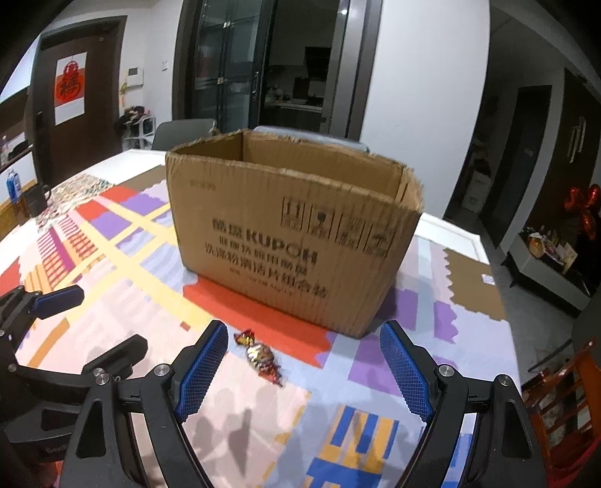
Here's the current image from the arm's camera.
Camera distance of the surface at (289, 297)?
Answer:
Roughly 0.225 meters from the viewpoint.
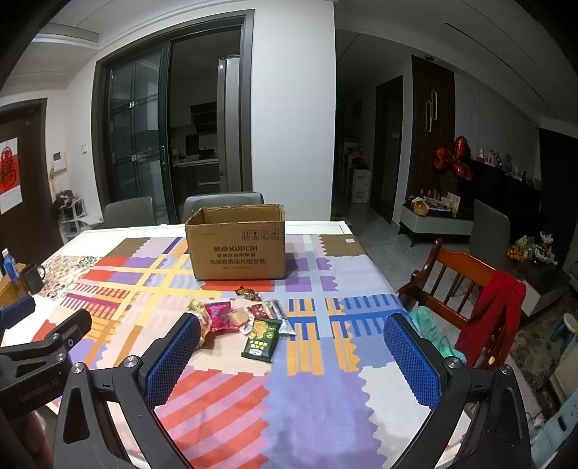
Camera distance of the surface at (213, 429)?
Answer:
Roughly 0.221 meters from the viewpoint.
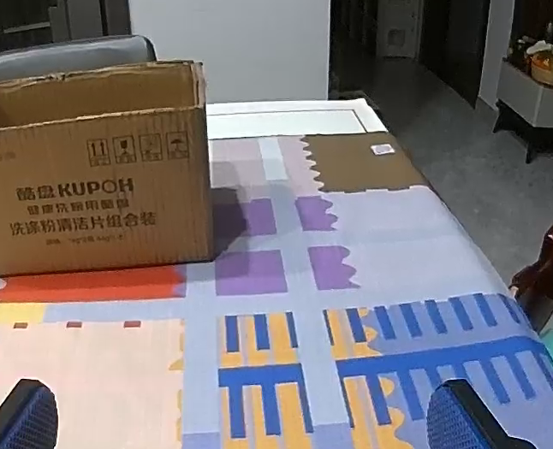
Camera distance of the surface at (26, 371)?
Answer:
Roughly 0.368 meters from the viewpoint.
